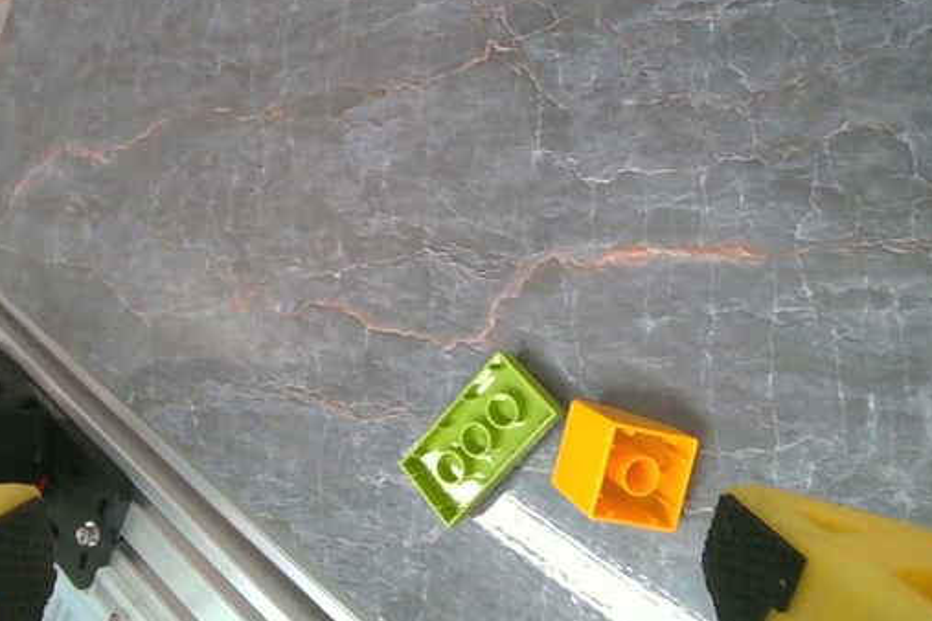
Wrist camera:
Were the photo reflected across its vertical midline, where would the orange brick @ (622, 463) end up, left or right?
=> left
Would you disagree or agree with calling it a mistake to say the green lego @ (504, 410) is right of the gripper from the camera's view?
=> disagree
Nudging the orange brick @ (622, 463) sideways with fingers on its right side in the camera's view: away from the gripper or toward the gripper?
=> toward the gripper
